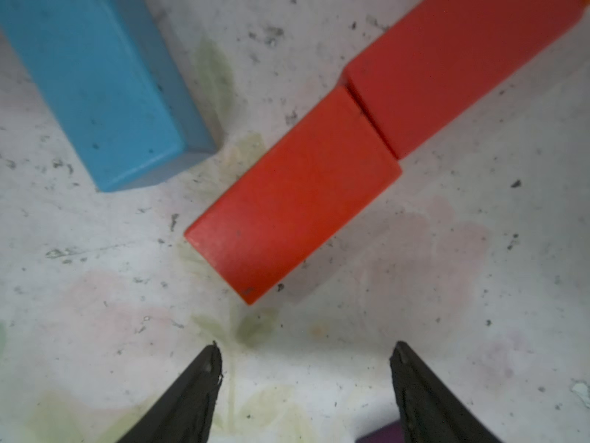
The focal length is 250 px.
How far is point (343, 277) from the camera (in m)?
0.107
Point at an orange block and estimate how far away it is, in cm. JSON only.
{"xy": [332, 165], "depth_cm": 6.9}
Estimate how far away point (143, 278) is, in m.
0.105
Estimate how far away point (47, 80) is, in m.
0.064
